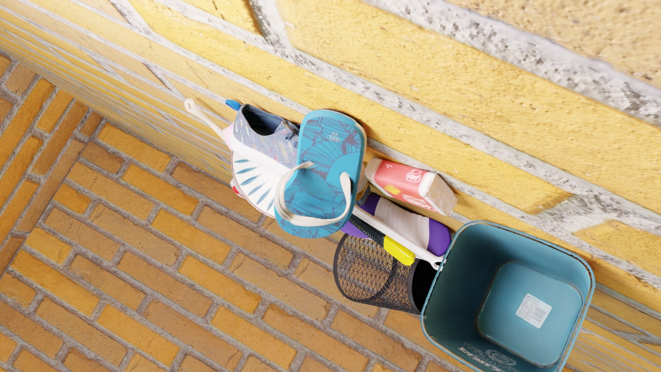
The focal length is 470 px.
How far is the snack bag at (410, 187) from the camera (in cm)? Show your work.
Edge pixels: (365, 169), (457, 200)
Physical size across the line of sight ≈ 13.4 cm
Apparent size = √((457 - 365)² + (200 - 169)²) = 97 px
Depth = focal length · physical size / apparent size = 470 · 13.4 / 97 = 64.9 cm
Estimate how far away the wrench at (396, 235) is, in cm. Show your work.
Edge pixels: (352, 211), (438, 262)
Physical size across the line of sight ≈ 17.6 cm
Apparent size = √((438 - 352)² + (262 - 211)²) = 100 px
Depth = focal length · physical size / apparent size = 470 · 17.6 / 100 = 82.7 cm
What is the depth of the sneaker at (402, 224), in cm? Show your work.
Edge pixels: (359, 207), (448, 246)
Physical size across the line of sight ≈ 19.4 cm
Apparent size = √((448 - 359)² + (246 - 207)²) = 97 px
Depth = focal length · physical size / apparent size = 470 · 19.4 / 97 = 94.0 cm
